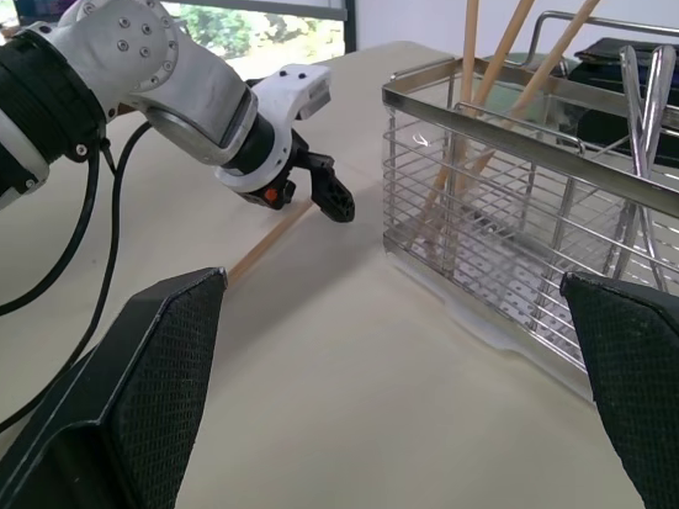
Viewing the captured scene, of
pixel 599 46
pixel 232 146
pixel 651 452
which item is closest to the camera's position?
pixel 651 452

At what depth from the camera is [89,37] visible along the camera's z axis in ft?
0.797

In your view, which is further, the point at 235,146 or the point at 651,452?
the point at 235,146

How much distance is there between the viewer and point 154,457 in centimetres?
6.5

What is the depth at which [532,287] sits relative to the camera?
0.952 feet

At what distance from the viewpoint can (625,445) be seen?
0.081 meters

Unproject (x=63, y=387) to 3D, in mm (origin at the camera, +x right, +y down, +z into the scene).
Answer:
(-35, 17, 60)

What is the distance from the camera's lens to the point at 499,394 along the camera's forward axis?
28.4 cm

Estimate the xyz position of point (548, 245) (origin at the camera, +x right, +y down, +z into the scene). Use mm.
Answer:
(115, -5, 270)

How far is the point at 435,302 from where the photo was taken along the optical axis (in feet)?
1.145

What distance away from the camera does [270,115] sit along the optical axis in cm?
37.3

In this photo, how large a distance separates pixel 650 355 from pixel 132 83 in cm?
27.2

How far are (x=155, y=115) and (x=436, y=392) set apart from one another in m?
0.239

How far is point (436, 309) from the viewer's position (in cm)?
34.3

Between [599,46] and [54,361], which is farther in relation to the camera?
[599,46]

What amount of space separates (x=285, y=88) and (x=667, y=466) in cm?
37.1

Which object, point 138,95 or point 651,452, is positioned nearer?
point 651,452

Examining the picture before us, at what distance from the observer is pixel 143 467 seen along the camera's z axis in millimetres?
62

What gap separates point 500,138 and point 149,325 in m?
0.216

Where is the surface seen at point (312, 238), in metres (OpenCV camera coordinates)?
(-0.024, -0.014, 0.415)

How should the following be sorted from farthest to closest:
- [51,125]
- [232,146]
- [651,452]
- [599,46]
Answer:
1. [599,46]
2. [232,146]
3. [51,125]
4. [651,452]

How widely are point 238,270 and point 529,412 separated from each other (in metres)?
0.229
